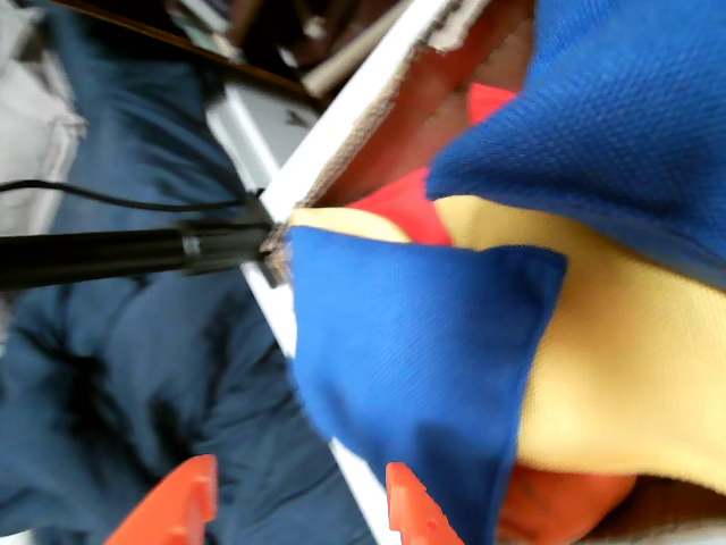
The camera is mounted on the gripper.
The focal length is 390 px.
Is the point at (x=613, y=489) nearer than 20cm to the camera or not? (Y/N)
Y
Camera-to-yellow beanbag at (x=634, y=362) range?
9.0cm
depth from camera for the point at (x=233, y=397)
42.3cm
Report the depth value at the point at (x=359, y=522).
36.3cm
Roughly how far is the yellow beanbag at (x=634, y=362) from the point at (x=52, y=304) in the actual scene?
61.8cm
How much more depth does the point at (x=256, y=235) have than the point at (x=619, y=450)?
16.5cm
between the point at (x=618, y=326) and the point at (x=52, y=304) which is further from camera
the point at (x=52, y=304)
